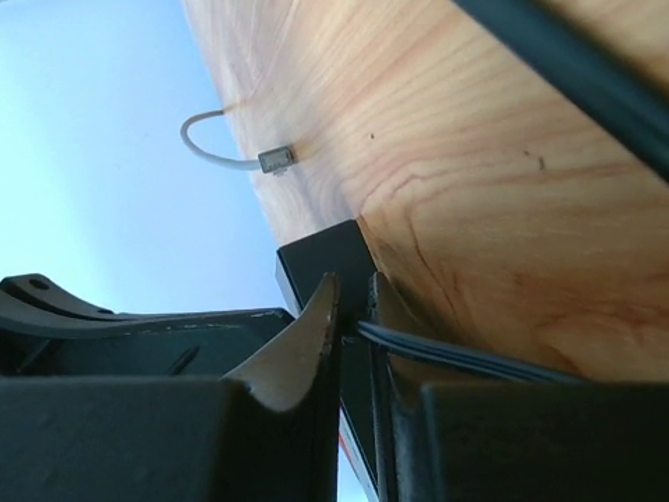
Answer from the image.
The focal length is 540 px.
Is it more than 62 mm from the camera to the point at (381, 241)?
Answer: Yes
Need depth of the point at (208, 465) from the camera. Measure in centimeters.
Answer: 3 cm
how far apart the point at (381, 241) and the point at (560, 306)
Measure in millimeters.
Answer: 80 mm
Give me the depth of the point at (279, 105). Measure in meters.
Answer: 0.21 m
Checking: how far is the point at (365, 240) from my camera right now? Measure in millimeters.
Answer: 161 mm
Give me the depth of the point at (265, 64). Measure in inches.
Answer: 8 in
